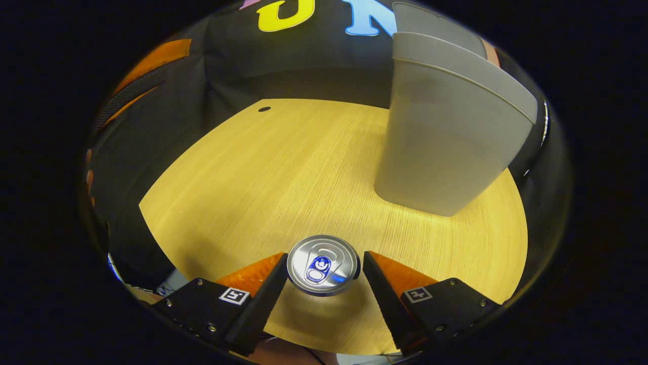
The spot at (333, 75) and the spot at (407, 152): which one is nearer to the camera? Answer in JSON. Answer: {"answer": "spot at (407, 152)"}
The spot at (211, 187) vs the spot at (425, 251): how much deeper into the scene is the first? Measure in m. Answer in JSON. Answer: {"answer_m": 0.101}
Give me the direct distance from the spot at (320, 193) to the spot at (440, 234). Measure in m. Answer in JSON. Answer: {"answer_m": 0.213}
I want to know how far the spot at (440, 234) is from the camera. Measure in m. Answer in JSON. Answer: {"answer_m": 0.199}
What's the distance to the spot at (421, 229) from the camera position? Measure in m. Answer in JSON. Answer: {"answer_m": 0.209}
What's the camera depth reading for the spot at (320, 193)? Measure in m. Answer in JSON. Answer: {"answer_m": 0.262}
What distance is there between the spot at (333, 75) and the spot at (211, 187)? Measure in m. Answer in JSON. Answer: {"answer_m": 0.535}
